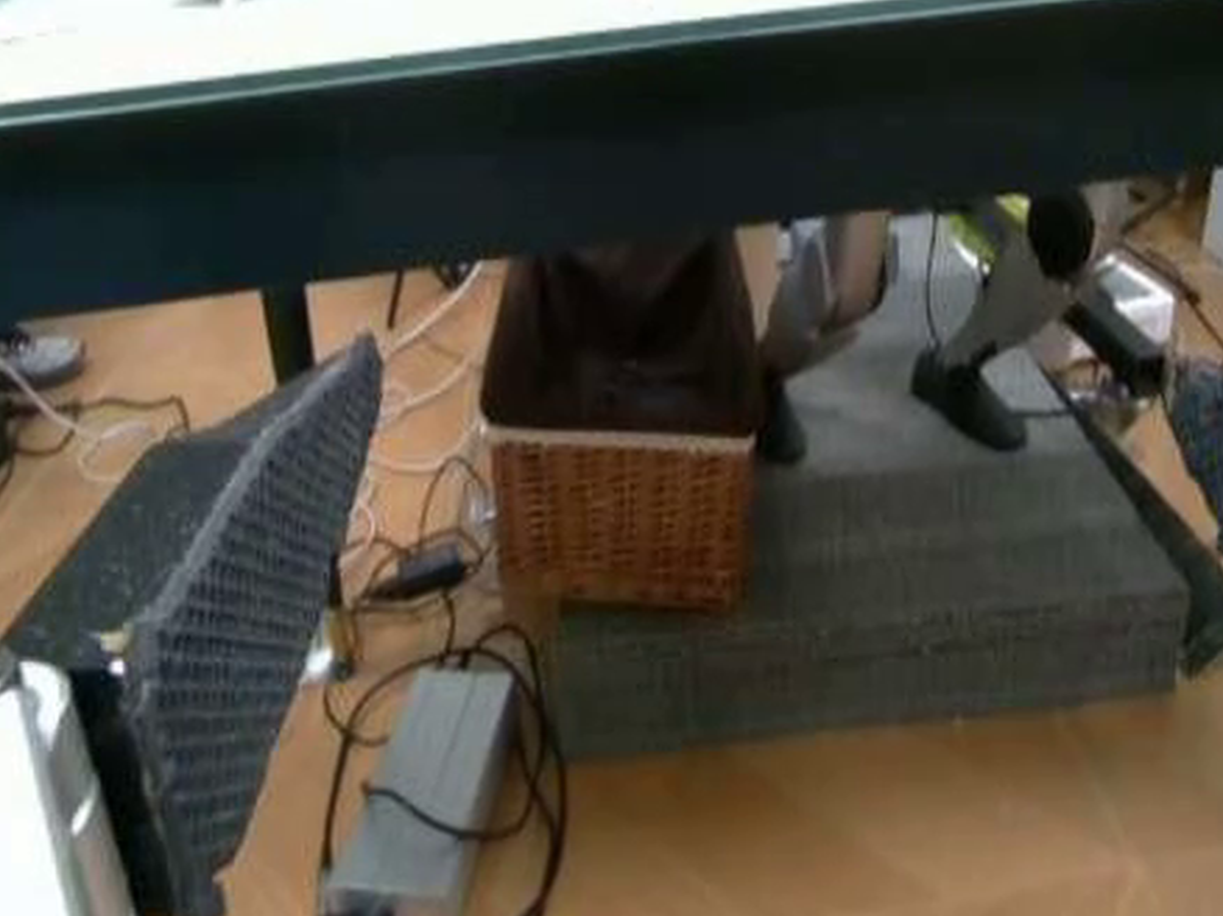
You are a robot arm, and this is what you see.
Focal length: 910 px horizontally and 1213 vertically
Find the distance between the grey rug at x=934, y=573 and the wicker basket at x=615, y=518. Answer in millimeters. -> 410 millimeters or so.
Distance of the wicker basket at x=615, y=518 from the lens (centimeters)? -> The depth is 107.4 centimeters.
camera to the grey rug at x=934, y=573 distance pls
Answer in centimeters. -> It's about 114.7 centimeters away.
